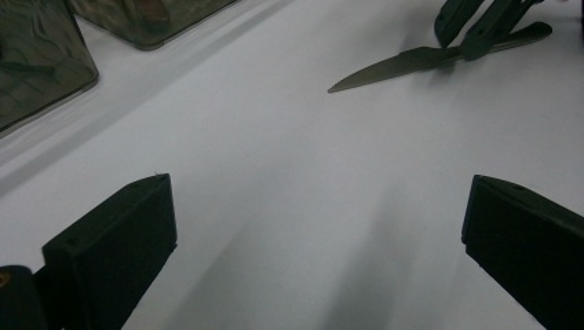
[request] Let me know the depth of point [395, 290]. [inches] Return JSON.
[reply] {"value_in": 4.7}
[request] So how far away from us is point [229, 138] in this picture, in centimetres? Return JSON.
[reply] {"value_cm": 15.8}
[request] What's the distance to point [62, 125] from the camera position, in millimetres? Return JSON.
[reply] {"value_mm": 150}
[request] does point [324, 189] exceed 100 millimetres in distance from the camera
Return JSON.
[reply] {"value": true}
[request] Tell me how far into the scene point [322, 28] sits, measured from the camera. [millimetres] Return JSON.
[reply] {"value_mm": 232}
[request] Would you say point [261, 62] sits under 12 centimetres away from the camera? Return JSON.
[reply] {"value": false}
